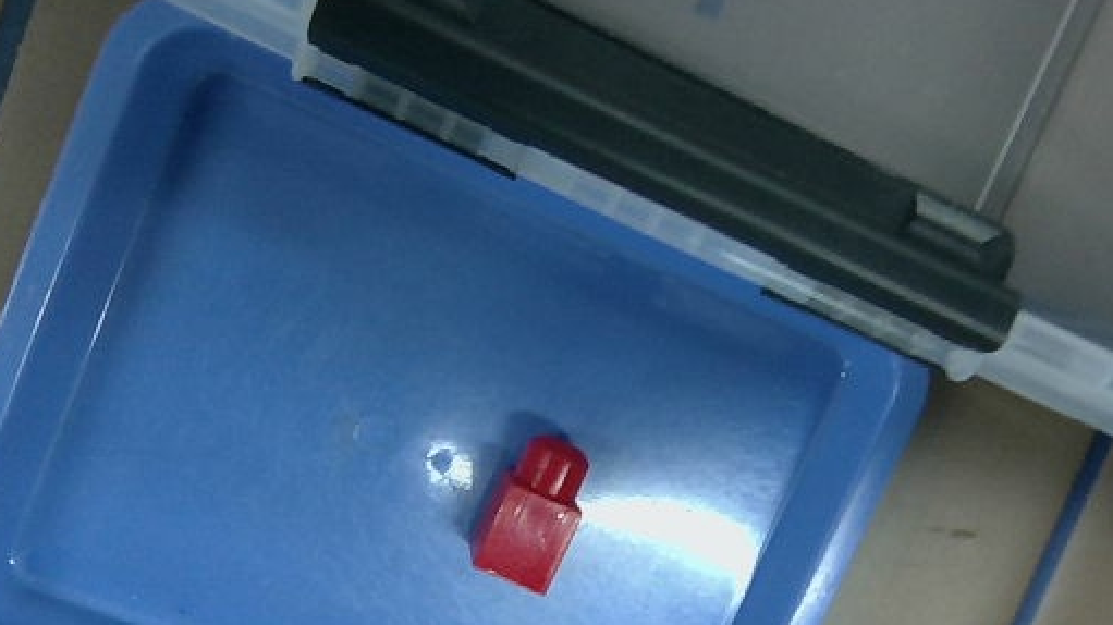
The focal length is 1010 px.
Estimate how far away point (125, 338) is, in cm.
39.0
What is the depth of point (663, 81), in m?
0.237
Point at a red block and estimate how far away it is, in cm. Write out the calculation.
Pixel: (532, 515)
Endpoints: (505, 579), (564, 438)
Apparent span = sqrt((564 - 505)^2 + (579 - 438)^2) = 153 px
True span ≈ 6.1 cm
Distance = focal length * true span / apparent span = 1010 * 6.1 / 153 = 40.3 cm
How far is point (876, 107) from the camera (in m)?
0.411
